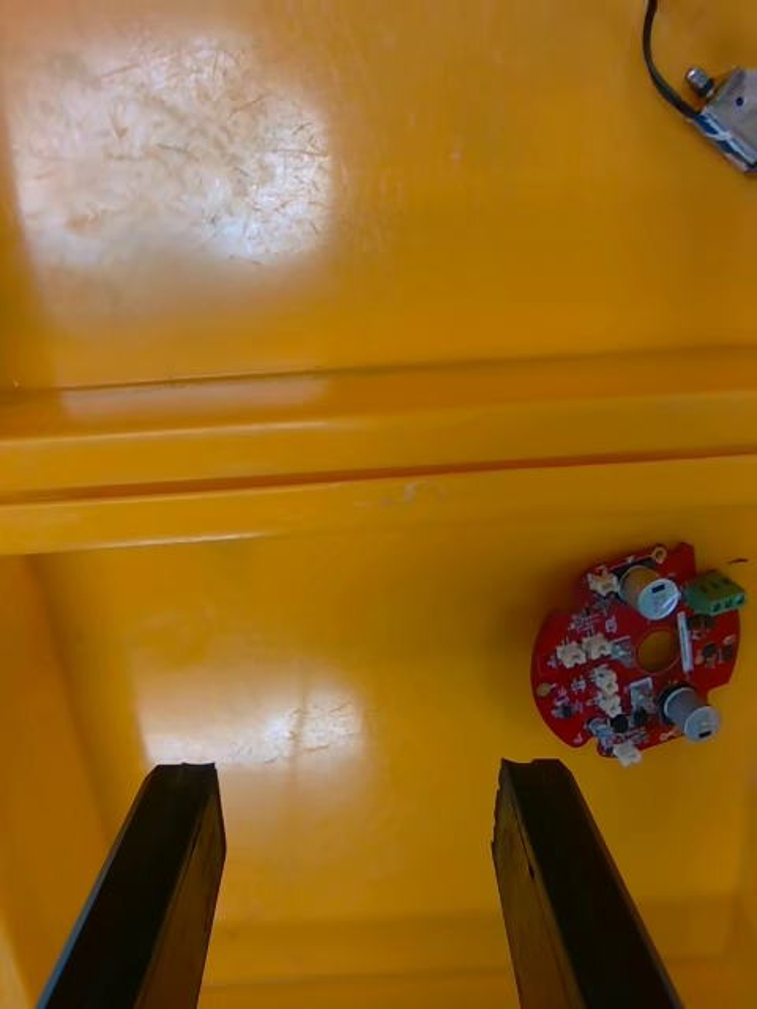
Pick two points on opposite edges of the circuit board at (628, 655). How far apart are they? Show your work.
Real size ≈ 7.4 cm
Endpoints: (542, 715), (694, 611)
Size in pixels = √((694 - 542)² + (715 - 611)²) = 184 px
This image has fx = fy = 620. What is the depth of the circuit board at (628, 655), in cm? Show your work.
Depth = focal length · real size / size in pixels = 620 · 7.4 / 184 = 24.9 cm
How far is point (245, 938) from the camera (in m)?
0.306
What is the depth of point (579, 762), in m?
0.275
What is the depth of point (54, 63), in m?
0.196
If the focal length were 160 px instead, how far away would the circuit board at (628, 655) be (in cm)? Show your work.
Depth = focal length · real size / size in pixels = 160 · 7.4 / 184 = 6.4 cm
